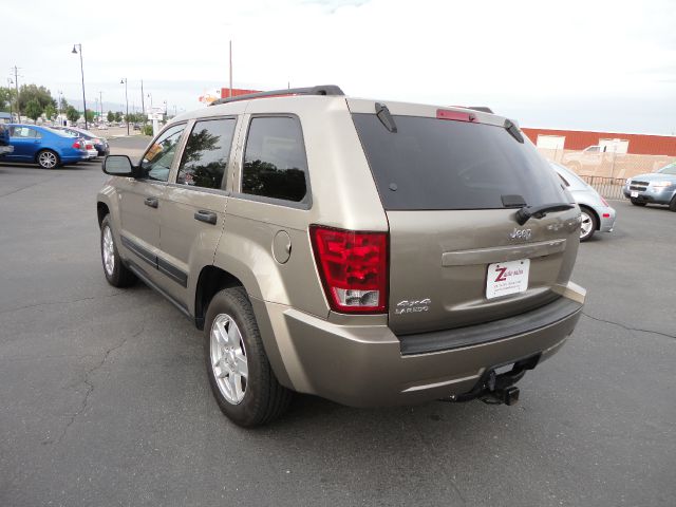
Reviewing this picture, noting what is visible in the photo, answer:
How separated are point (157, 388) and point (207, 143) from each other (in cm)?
166

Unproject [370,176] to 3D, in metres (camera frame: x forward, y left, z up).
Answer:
(2.24, -0.14, 0.34)

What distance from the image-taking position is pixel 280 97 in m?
2.78

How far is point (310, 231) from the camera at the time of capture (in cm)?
226

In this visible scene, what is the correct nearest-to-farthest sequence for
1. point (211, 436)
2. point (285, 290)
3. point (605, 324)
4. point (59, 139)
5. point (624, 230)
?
point (285, 290), point (211, 436), point (605, 324), point (624, 230), point (59, 139)

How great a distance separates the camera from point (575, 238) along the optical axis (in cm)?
298

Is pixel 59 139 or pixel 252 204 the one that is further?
pixel 59 139

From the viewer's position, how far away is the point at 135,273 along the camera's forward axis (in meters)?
4.56

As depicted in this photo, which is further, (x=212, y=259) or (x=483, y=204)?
(x=212, y=259)

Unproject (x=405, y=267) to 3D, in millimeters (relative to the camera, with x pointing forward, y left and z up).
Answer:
(2203, -294, -62)

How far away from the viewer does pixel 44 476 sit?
2410 millimetres

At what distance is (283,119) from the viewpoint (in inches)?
105

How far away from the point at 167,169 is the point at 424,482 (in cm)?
281

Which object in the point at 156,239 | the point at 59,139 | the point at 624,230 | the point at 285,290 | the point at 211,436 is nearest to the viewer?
the point at 285,290

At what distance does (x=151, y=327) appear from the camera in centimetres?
431

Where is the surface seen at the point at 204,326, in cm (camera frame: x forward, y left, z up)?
(320, 85, -47)

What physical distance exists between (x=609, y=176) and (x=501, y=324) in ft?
82.3

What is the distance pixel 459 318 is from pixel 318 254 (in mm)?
771

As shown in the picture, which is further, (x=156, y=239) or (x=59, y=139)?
(x=59, y=139)

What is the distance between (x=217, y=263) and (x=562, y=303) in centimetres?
203

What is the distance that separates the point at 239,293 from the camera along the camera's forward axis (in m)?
2.82

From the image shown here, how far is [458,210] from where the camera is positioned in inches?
93.3

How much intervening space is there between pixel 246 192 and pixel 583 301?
2126mm
